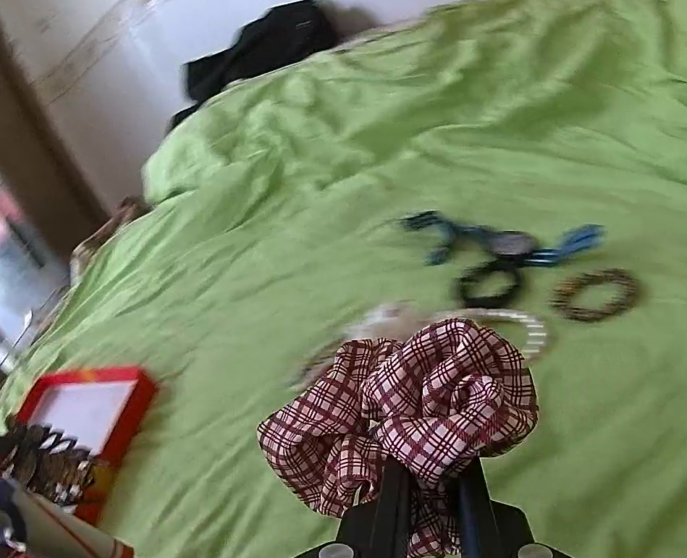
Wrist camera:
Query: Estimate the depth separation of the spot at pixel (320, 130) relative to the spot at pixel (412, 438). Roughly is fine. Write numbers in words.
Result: Twenty inches.
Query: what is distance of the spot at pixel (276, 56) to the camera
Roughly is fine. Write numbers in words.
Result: Twenty-nine inches.
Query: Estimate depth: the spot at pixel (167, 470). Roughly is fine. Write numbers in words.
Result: Thirteen inches.
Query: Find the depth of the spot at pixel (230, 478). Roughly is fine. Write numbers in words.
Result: Twelve inches.
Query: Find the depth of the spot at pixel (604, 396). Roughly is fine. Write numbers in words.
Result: Nine inches.
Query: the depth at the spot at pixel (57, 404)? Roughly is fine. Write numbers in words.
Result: Nineteen inches.
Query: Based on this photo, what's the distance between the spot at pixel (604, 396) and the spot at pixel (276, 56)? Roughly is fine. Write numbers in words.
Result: Thirty inches.
